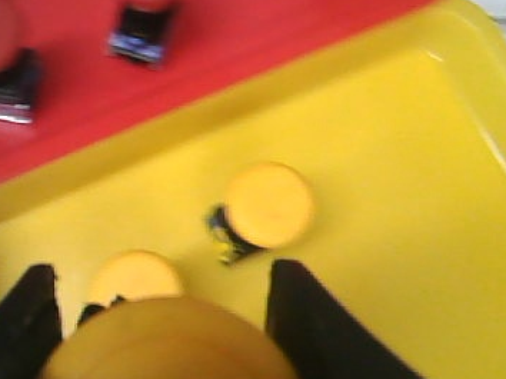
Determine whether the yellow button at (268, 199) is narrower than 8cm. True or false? true
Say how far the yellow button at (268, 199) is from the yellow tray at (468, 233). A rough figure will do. 14cm
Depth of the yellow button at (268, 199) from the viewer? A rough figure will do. 30cm
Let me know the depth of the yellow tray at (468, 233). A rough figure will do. 38cm
